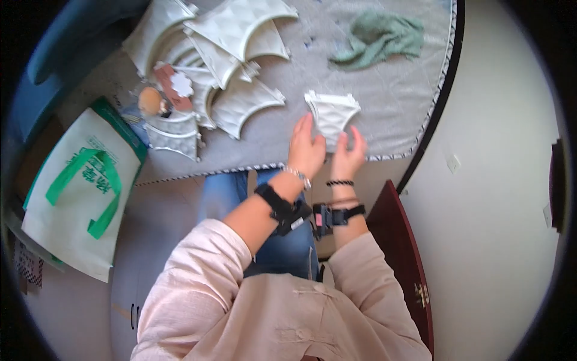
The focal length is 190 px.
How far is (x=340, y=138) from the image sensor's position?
361mm

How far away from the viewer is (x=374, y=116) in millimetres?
372

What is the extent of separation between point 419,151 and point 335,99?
102.1 cm

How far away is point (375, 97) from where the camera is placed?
33.1cm

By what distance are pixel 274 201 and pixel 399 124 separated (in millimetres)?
379

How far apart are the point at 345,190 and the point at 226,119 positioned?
0.916 feet

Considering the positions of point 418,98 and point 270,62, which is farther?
point 418,98

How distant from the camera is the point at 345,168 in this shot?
35.5 centimetres

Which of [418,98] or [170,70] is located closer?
[170,70]

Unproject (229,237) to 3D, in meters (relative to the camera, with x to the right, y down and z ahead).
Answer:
(-0.072, 0.068, 0.233)

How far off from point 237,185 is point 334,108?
0.35 m

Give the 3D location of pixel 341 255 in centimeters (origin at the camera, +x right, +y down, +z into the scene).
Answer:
(11.0, 13.0, 32.0)

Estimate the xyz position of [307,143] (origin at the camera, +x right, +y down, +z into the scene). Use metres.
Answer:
(0.039, -0.071, 0.294)

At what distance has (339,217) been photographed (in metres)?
0.35

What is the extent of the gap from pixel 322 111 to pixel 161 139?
0.36 metres

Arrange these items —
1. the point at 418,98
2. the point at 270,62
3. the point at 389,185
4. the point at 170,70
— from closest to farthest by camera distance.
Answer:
the point at 170,70 < the point at 270,62 < the point at 418,98 < the point at 389,185

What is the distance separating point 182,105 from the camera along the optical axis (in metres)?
0.27

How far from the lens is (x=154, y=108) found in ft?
0.84

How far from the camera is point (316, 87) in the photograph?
321 millimetres

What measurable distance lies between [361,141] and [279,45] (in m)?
0.25

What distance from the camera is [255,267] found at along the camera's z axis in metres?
0.46

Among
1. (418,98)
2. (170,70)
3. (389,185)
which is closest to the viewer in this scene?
(170,70)
